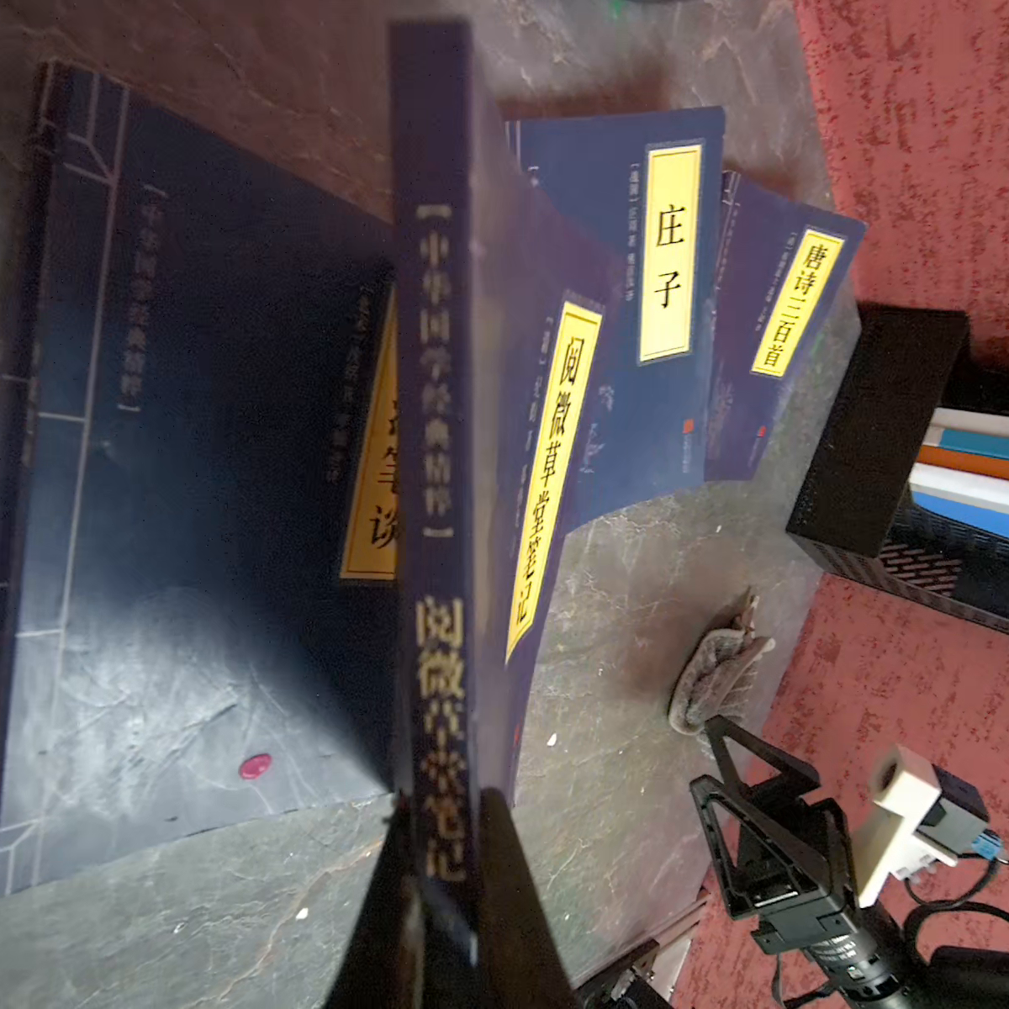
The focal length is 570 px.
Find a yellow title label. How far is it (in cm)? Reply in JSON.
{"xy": [820, 246], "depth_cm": 39.2}
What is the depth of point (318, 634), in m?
0.189
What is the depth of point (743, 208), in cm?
36.1
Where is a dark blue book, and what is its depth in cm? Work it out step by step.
Location: (192, 678)
Edge pixels: (180, 835), (242, 150)
Size in the image = √((242 − 180)² + (835 − 150)²) = 688 px
Physical size ≈ 18.3 cm
Depth = focal length × physical size / size in the image = 570 × 18.3 / 688 = 15.2 cm
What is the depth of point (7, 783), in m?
0.138
